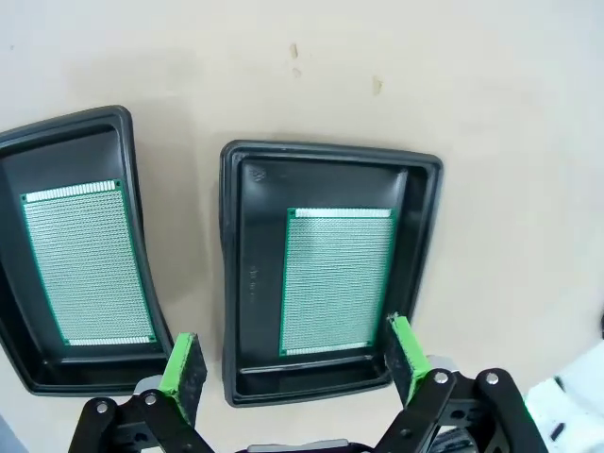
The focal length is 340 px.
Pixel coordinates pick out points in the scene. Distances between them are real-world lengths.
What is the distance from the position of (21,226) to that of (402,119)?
26.9 cm

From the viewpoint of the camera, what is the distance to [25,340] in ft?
0.62

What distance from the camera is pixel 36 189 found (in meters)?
0.17

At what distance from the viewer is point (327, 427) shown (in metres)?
0.30

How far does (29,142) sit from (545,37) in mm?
415

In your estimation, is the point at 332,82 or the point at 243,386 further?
the point at 243,386

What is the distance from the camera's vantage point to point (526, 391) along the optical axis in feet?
1.36

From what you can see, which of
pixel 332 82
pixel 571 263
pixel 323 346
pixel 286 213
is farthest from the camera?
pixel 571 263

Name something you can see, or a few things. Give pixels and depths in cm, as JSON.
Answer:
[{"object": "boards", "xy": [337, 279], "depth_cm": 24.7}]

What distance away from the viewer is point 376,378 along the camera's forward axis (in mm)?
260

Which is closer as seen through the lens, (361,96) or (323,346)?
(361,96)

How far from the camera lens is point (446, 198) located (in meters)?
0.25

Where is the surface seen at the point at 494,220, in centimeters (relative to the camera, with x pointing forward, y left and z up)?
(27.1, -17.3, 0.9)

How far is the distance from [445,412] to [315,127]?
17.1cm

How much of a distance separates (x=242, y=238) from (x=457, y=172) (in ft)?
0.55

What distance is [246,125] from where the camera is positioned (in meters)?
0.20

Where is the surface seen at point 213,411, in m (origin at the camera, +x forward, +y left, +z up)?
(0.260, 0.075, -0.155)

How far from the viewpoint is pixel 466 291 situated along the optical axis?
11.41 inches
